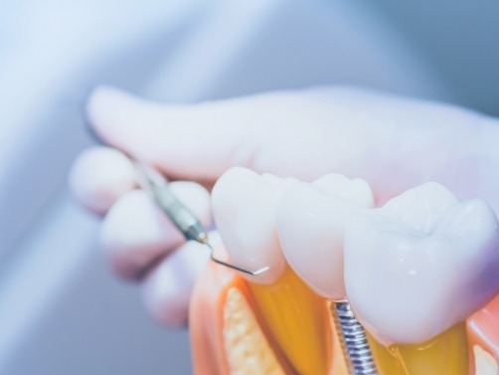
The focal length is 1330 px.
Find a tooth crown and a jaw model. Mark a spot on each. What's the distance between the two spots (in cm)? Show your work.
Tooth crown: pixel (421, 263), depth ≈ 27.9 cm
Jaw model: pixel (431, 369), depth ≈ 29.5 cm
Difference across the image ≈ 2.3 cm
Depth difference = 29.5 − 27.9 = 1.6 cm
Distance = √(difference across the image² + depth difference²) = √(2.3² + 1.6²) = 2.8 cm
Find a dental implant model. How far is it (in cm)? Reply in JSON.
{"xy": [324, 265], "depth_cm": 30.4}
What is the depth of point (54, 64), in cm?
41.9
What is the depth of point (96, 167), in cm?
41.3
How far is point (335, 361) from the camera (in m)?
0.363
